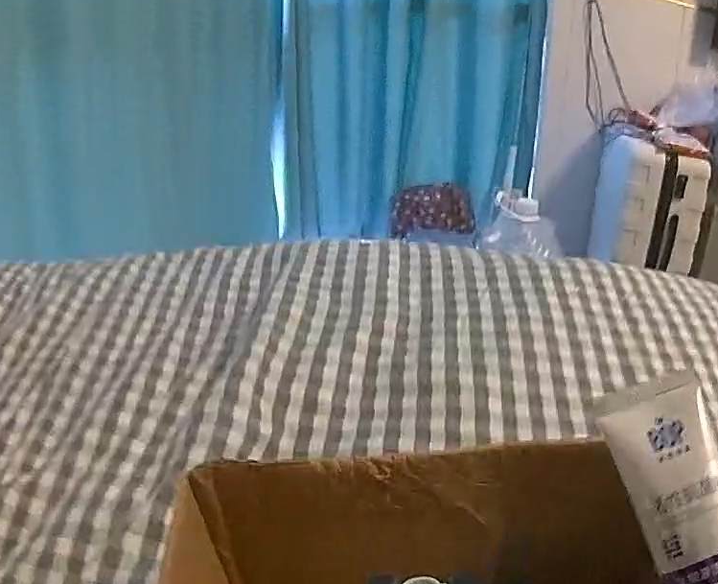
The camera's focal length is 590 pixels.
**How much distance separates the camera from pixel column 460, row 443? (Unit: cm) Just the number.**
34.0

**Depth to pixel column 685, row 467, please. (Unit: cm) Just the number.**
12.8

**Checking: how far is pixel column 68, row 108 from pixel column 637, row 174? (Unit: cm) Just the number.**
144.7

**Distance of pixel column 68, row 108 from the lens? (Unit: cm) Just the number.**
92.2

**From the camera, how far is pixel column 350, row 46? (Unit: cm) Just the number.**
202.8

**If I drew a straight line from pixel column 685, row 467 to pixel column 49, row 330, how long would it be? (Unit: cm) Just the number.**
49.6

